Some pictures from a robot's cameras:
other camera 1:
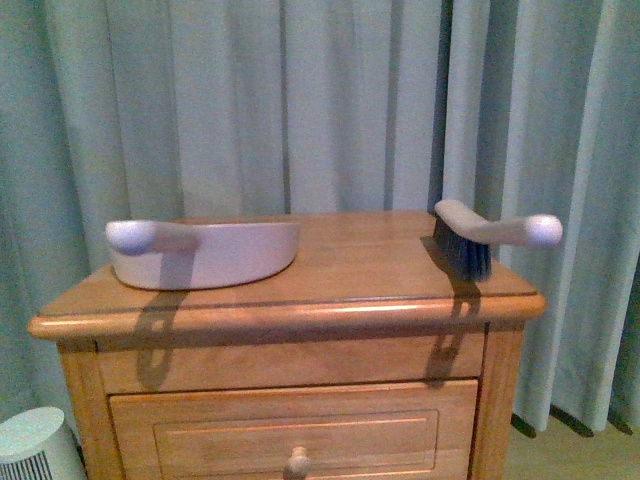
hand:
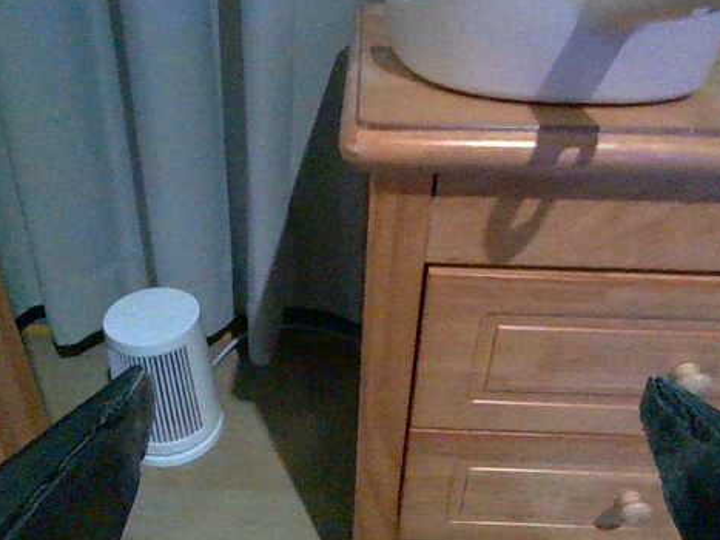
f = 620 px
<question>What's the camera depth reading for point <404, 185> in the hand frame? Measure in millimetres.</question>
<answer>348</answer>
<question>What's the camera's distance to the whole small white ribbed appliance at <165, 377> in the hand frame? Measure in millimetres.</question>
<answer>712</answer>
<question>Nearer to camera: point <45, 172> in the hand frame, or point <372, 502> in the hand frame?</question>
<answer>point <372, 502> in the hand frame</answer>
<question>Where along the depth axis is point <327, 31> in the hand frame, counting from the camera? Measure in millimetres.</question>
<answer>685</answer>
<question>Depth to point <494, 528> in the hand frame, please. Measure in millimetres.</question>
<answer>543</answer>
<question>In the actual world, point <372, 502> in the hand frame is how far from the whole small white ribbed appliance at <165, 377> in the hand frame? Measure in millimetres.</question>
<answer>318</answer>
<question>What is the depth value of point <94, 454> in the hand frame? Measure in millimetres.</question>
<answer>80</answer>
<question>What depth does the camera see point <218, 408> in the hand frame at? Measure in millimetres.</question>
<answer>813</answer>
